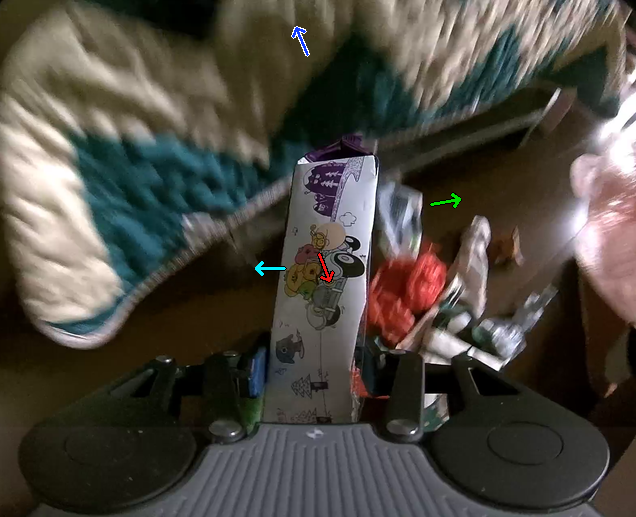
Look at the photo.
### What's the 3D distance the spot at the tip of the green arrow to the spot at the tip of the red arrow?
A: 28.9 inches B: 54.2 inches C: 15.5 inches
C

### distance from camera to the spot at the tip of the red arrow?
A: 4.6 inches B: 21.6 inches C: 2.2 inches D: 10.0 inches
A

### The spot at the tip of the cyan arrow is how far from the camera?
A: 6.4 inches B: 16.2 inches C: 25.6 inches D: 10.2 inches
B

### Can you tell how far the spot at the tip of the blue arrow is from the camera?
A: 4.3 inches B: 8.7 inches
A

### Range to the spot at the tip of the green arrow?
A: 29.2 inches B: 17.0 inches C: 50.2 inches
B

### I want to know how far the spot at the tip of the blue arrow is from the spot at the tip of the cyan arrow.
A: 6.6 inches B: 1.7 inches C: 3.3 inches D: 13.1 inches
D

